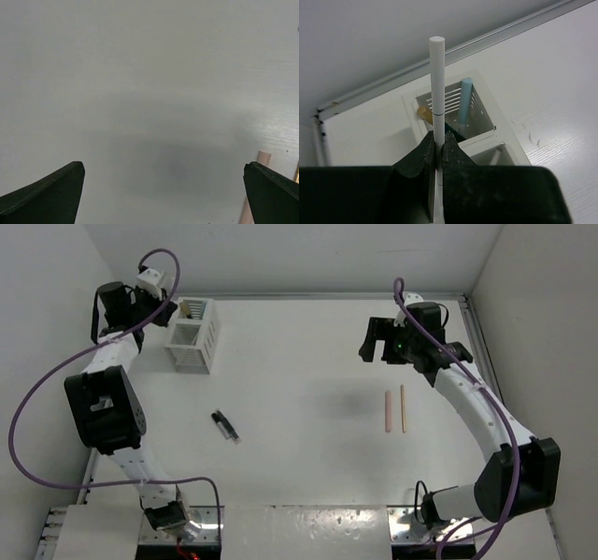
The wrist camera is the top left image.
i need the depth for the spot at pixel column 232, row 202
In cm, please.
About 32.3 cm.
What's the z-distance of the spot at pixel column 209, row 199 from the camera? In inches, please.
Estimated at 13.1 in.
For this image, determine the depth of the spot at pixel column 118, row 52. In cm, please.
The depth is 38.6 cm.
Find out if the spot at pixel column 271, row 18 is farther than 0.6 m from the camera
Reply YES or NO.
NO
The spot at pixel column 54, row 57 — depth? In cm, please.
Depth: 42.0 cm.
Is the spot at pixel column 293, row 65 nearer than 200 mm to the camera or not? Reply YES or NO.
NO
